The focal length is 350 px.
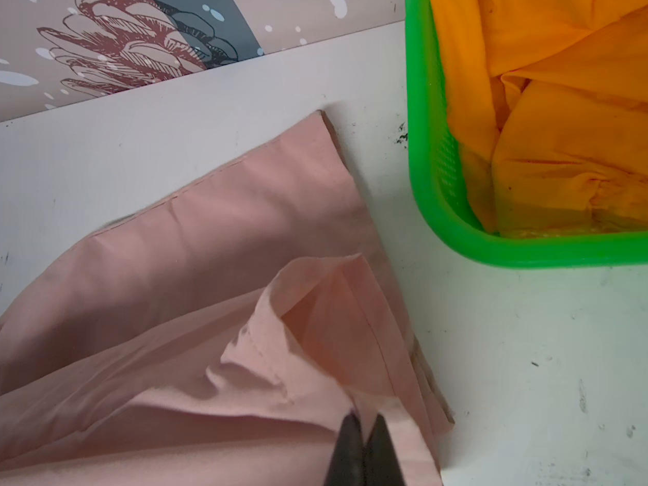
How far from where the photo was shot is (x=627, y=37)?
230 millimetres

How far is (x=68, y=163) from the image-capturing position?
518 millimetres

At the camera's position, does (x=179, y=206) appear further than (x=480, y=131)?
Yes

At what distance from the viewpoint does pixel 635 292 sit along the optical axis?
23.7cm

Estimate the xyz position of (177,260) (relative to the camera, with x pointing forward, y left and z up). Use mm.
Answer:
(405, 157, -18)

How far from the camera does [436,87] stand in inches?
10.05

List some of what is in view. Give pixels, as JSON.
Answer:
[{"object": "leg hem", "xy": [261, 357]}]

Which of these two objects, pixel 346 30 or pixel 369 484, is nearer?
pixel 369 484

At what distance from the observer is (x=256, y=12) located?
40.9 centimetres

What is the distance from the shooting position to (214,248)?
1.281ft

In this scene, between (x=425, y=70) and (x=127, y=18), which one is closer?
(x=425, y=70)

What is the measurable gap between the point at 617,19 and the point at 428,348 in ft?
0.898

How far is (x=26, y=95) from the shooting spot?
22.29 inches

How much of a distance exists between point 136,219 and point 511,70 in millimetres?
426

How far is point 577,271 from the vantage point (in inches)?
10.04

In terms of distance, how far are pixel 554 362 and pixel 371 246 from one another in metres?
0.171

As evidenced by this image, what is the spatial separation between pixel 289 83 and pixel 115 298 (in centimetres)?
30.2

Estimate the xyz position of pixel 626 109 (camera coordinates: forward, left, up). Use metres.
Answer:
(0.231, -0.225, 0.093)
